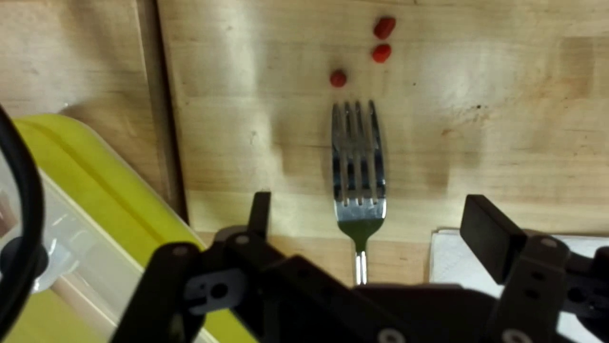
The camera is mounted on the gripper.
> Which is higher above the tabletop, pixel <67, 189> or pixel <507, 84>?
Pixel <67, 189>.
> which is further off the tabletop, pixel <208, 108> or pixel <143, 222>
Pixel <143, 222>.
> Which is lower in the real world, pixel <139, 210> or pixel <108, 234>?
Pixel <139, 210>.
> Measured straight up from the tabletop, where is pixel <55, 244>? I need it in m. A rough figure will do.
~0.05 metres.
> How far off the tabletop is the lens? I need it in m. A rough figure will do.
~0.17 metres.
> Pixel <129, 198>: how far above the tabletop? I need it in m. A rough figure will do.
~0.03 metres.
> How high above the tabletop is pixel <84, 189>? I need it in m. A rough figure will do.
~0.05 metres.
